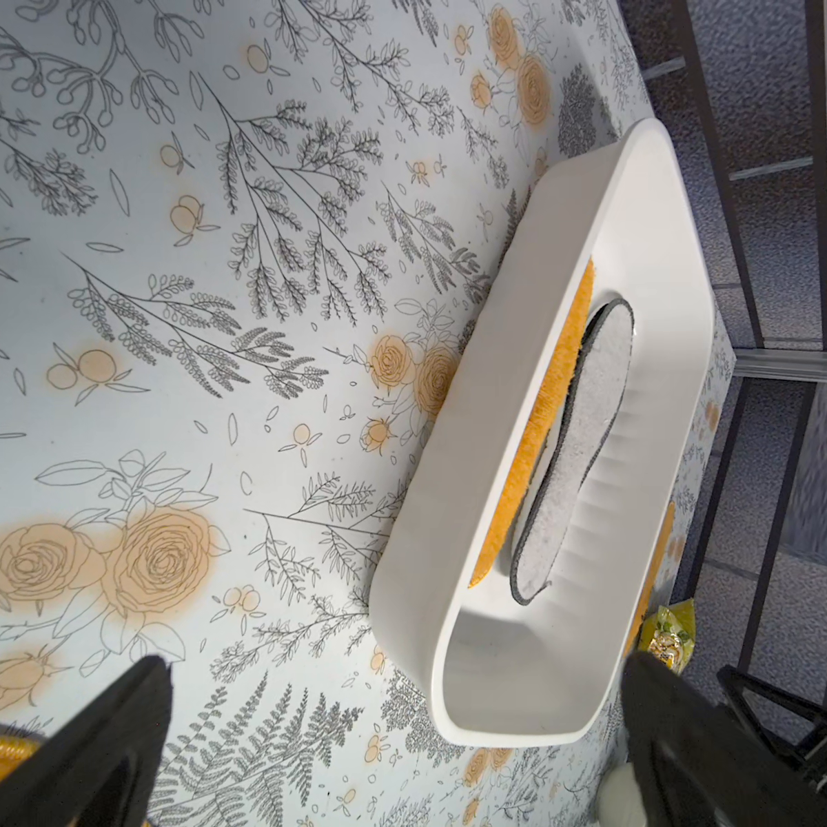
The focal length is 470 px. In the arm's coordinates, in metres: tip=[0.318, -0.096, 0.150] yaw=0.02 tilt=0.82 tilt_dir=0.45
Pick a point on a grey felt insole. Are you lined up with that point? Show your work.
Grey felt insole: at (592, 403)
Spot straight below the gripper: (166, 508)
Offset right in the image ≈ 0.324 m
Offset up in the image ≈ 0.010 m
Image right, in the arm's axes = (cos(yaw), sin(yaw)) = (cos(0.02), sin(0.02)) = (1.000, 0.020)
Image up, in the arm's axes = (-sin(yaw), cos(yaw)) = (-0.020, 1.000)
Move = offset right × image right + offset up × image up = 0.324 × (1.000, 0.020) + 0.010 × (-0.020, 1.000) = (0.324, 0.016) m
New position = tip + move = (0.318, -0.096) + (0.324, 0.016) = (0.642, -0.080) m
Length of the move = √(0.324² + 0.016²) = 0.324 m
Lined up (within 0.02 m)? 0.324 ≥ 0.02, so no
